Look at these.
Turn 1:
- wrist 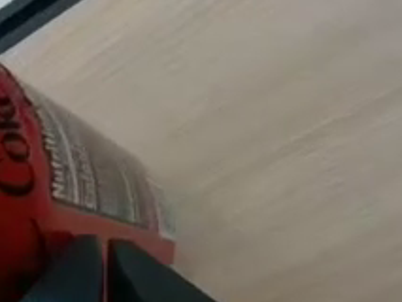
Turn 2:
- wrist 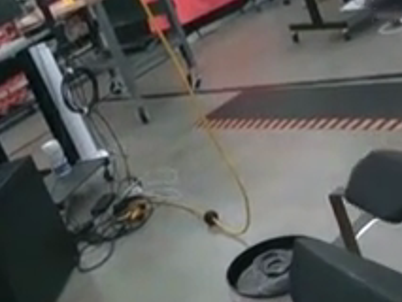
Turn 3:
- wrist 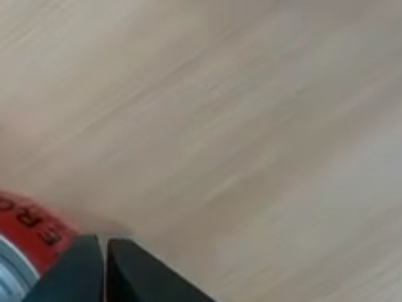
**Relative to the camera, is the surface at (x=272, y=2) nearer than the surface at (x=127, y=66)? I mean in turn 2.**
No.

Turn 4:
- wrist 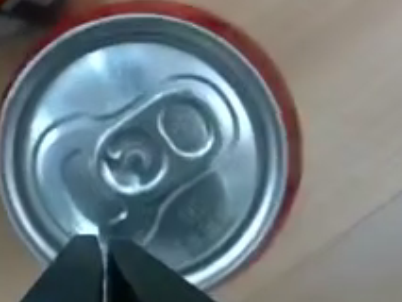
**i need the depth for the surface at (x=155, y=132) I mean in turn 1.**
Roughly 20.6 cm.

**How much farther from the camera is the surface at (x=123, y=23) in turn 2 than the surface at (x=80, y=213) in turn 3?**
448.8 cm.

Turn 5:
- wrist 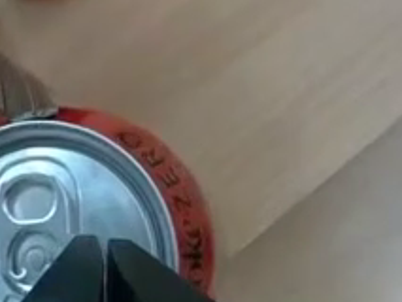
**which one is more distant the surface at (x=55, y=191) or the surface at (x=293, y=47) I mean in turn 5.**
The surface at (x=293, y=47).

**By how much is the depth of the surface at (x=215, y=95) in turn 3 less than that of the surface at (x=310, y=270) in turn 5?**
4.1 cm.

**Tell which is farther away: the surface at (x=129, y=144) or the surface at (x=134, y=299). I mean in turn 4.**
The surface at (x=129, y=144).

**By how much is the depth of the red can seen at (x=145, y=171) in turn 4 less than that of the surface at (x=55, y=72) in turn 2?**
350.7 cm.

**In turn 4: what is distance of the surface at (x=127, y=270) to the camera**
Roughly 8.9 cm.

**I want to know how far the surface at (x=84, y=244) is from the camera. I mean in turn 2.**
Roughly 303.7 cm.

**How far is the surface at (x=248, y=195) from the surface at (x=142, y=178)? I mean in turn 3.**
Roughly 3.8 cm.

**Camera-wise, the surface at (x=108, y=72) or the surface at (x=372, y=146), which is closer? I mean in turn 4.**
The surface at (x=108, y=72).

